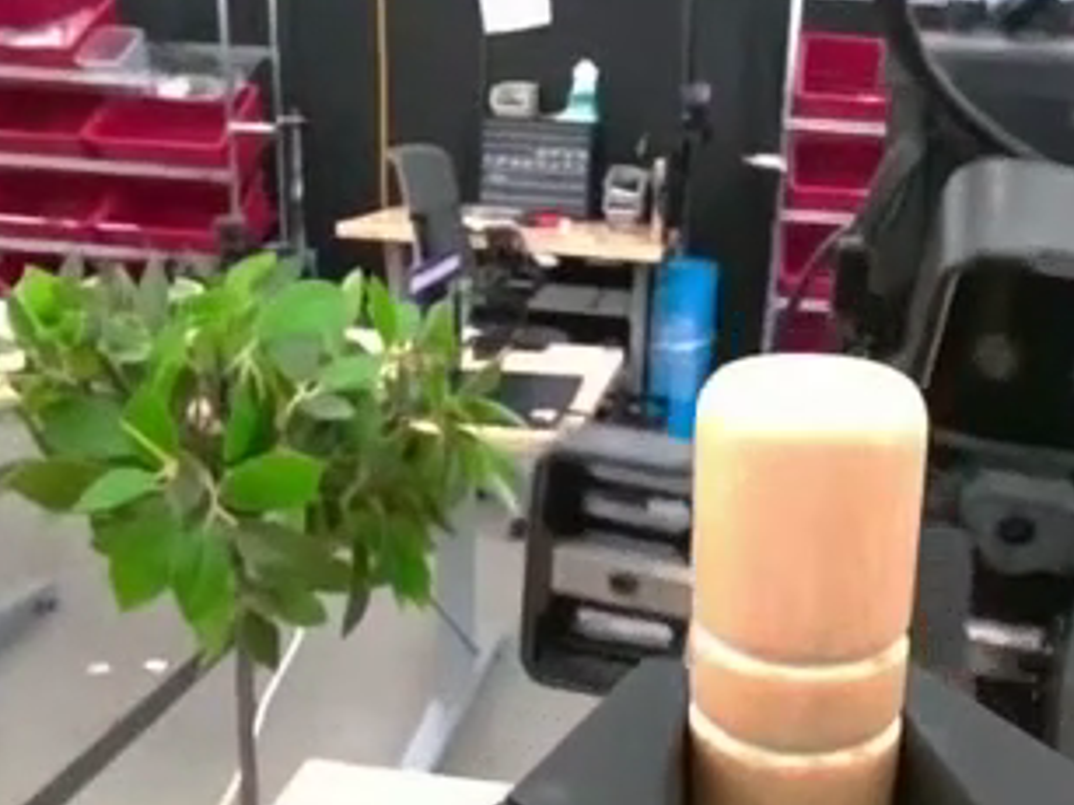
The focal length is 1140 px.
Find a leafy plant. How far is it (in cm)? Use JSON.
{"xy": [253, 407], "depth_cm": 47.4}
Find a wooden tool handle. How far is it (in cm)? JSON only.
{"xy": [813, 421], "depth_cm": 7.5}
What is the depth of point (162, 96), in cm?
440.9
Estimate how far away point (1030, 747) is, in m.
0.08
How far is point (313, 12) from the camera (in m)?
4.68
